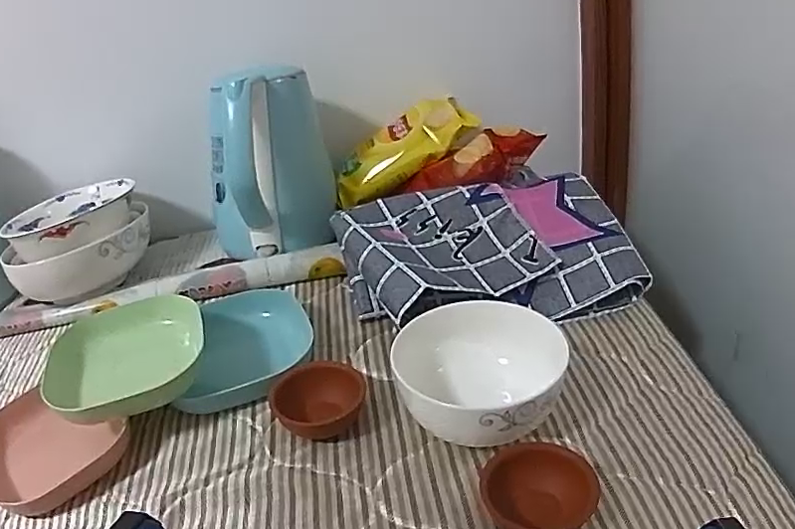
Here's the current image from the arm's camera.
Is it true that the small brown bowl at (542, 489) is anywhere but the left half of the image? yes
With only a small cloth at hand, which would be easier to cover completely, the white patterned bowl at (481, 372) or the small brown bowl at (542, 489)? the small brown bowl
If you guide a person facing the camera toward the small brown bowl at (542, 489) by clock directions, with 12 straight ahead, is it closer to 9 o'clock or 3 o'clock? 9 o'clock
